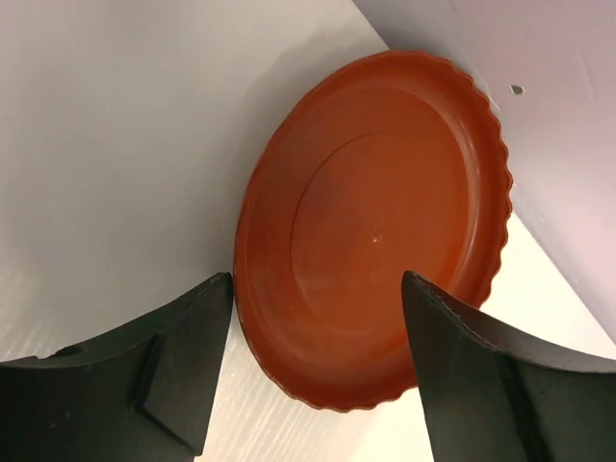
Depth-wise, of the spot at (58, 312) and the spot at (328, 361), the nearer is the spot at (58, 312).
distance from the spot at (328, 361) to the spot at (324, 232) is roughly 2.5 inches
In terms of distance to the camera, between the spot at (213, 16) and the spot at (281, 322) the larger belongs to the spot at (281, 322).
The distance from the spot at (58, 312) to the spot at (213, 16) is 4.5 inches.
The spot at (165, 396) lies at roughly 3.3 inches from the camera.
The spot at (183, 129) is at a depth of 5.2 inches.
The spot at (324, 232) appears at a camera distance of 6.6 inches.
